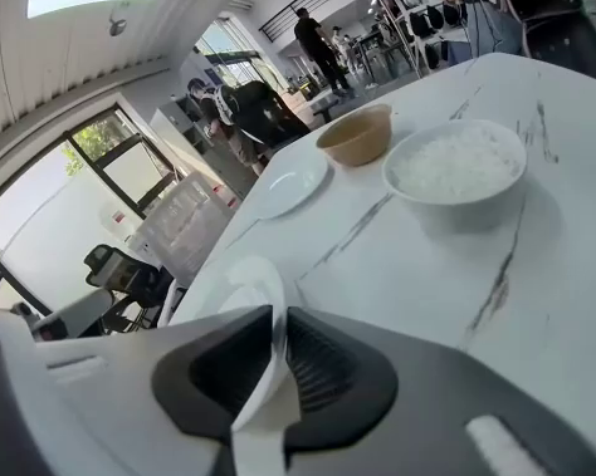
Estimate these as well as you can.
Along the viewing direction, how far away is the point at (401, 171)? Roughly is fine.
14 cm
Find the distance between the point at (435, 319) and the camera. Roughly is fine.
10 cm
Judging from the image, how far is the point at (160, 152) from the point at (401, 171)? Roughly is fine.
335 cm
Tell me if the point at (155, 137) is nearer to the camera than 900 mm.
no
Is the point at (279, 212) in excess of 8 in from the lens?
yes
